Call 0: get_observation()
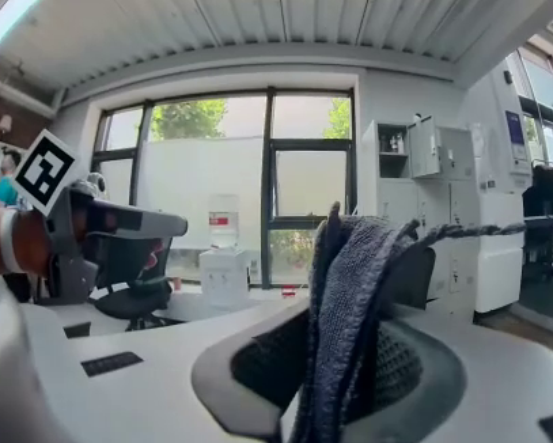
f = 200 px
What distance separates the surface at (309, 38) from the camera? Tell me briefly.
Somewhere near 1.65 meters.
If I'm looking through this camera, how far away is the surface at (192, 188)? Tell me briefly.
About 2.44 meters.
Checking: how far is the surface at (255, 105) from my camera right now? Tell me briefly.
Roughly 2.27 meters from the viewpoint.
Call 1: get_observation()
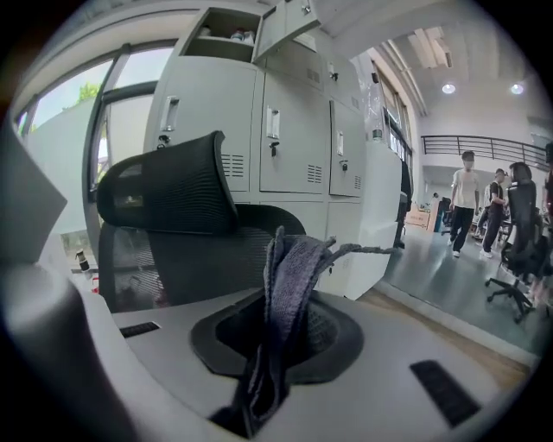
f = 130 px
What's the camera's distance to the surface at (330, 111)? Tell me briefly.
0.45 meters.
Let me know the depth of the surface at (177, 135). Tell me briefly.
Its depth is about 0.24 meters.
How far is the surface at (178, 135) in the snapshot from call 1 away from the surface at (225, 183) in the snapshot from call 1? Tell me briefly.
approx 0.29 meters
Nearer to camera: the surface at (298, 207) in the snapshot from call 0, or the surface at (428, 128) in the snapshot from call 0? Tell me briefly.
It looks like the surface at (428, 128) in the snapshot from call 0 is nearer.
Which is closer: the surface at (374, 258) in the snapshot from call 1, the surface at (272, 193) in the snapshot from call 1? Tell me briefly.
The surface at (272, 193) in the snapshot from call 1.
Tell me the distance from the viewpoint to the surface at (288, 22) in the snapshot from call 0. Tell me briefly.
Roughly 1.48 meters.
